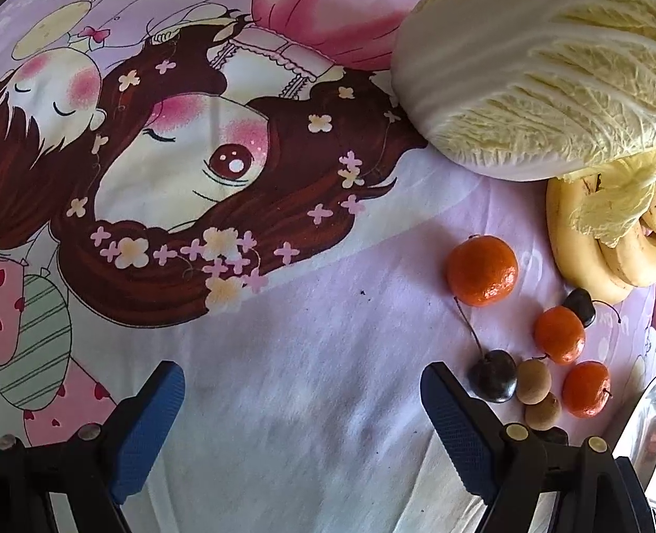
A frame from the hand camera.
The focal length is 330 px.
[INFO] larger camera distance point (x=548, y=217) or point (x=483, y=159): Point (x=548, y=217)
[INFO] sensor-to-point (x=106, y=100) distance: 5.6 in
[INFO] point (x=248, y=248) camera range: 6.1 in
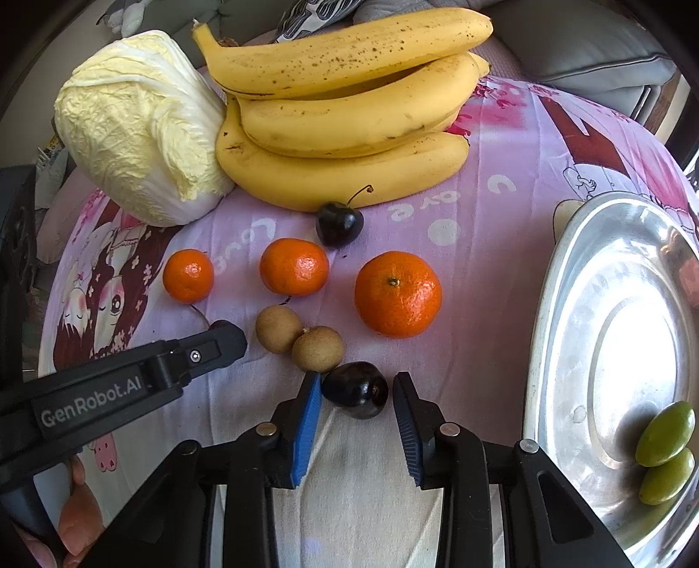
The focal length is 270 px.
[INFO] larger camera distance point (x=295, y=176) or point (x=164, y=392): Point (x=295, y=176)
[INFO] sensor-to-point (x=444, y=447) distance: 2.9 in
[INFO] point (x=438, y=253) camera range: 6.0 in
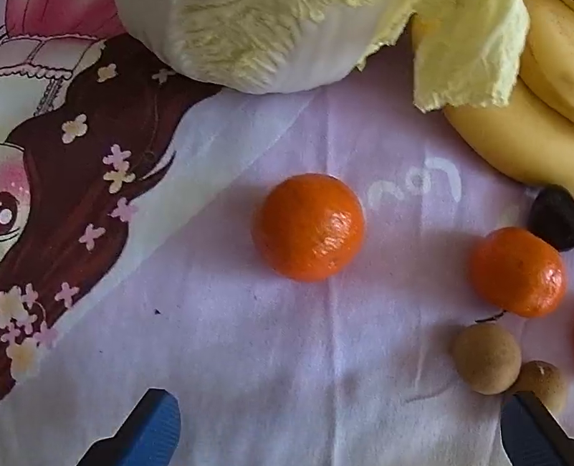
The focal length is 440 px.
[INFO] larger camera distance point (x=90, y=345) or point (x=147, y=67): Point (x=147, y=67)
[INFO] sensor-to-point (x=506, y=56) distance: 4.0 in
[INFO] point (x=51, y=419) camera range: 6.2 in
